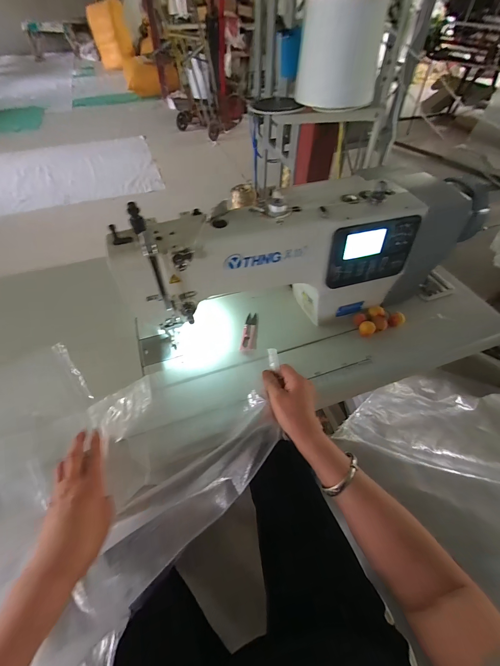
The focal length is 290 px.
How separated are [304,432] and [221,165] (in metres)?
2.733

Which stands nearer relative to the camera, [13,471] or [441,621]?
[441,621]

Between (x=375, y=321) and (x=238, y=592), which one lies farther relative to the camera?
(x=238, y=592)

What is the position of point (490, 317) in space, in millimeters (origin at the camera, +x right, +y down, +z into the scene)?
(472, -31, 572)

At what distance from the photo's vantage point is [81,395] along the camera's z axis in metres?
0.443

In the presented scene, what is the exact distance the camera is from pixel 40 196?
2.181 m

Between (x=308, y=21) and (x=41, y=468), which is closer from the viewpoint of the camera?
(x=41, y=468)

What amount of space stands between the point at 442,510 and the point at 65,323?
0.851m

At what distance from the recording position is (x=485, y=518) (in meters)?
0.599

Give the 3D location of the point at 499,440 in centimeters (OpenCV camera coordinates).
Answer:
(62.7, 27.2, 73.4)

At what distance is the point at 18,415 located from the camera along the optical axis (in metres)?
0.426

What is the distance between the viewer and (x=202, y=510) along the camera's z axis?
44.7 centimetres

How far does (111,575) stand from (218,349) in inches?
15.12

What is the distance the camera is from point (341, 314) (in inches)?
21.78

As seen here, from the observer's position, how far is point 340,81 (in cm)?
58.2

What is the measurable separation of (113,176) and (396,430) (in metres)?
2.613

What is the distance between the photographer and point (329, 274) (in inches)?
17.92

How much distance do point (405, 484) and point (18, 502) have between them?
724 millimetres

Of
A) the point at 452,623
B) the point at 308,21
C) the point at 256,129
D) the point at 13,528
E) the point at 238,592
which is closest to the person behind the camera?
the point at 452,623

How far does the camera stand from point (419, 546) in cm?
32.7

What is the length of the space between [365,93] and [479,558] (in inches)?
37.56

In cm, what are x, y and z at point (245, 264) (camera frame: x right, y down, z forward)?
(-0.6, -9.6, 40.9)

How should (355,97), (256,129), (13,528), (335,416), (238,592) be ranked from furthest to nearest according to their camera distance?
(256,129)
(335,416)
(238,592)
(355,97)
(13,528)
